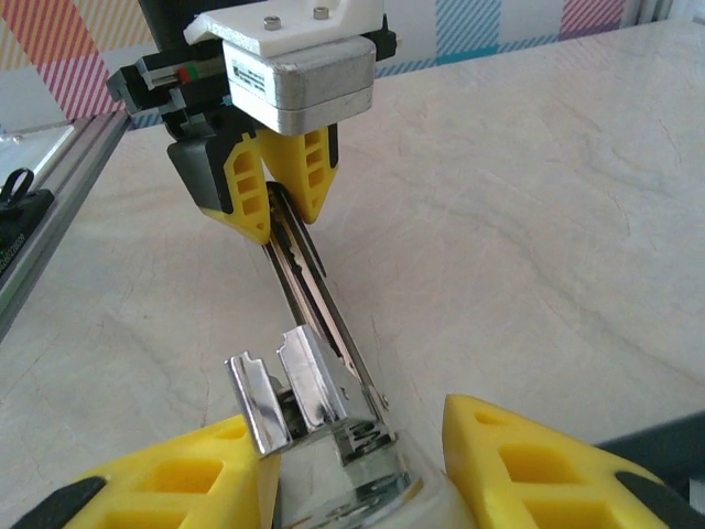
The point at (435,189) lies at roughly 34 centimetres from the camera.
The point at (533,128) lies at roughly 39 centimetres from the camera.
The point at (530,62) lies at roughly 50 centimetres from the camera.
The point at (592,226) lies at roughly 28 centimetres from the camera.
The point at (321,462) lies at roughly 20 centimetres from the camera.
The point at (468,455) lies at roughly 7 centimetres from the camera.
